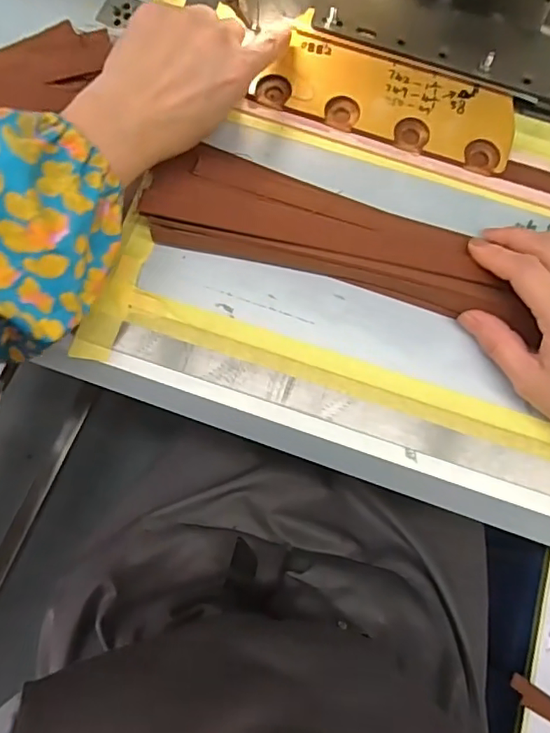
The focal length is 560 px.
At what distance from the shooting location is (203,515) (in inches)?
21.74

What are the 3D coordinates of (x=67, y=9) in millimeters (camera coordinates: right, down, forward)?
(-151, -260, 408)

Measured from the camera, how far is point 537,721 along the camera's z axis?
61.2 cm

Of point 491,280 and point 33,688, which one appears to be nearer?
point 33,688

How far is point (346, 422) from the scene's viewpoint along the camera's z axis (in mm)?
342

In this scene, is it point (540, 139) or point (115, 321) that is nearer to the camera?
point (115, 321)

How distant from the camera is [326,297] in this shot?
0.361 meters

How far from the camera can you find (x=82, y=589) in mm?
486

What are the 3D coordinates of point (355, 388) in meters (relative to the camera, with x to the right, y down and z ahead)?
(0.049, 0.014, 0.345)

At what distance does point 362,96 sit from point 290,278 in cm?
14.0

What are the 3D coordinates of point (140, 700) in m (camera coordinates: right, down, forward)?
(-0.064, 0.160, 0.264)

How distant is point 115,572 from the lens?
494mm

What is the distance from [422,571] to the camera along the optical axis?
546 mm

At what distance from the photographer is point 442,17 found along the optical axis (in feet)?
1.324

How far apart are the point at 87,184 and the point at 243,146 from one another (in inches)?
5.42

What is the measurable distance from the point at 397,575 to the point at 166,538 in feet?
0.769

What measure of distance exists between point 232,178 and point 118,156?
0.249 ft

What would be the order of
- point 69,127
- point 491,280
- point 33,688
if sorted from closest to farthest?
point 33,688 < point 69,127 < point 491,280

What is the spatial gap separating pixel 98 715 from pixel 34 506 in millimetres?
716

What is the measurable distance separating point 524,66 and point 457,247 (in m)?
0.148

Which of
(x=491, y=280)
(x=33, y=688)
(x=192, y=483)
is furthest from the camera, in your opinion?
(x=192, y=483)

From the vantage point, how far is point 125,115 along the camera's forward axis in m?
0.317

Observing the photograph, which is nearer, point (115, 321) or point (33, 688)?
point (33, 688)
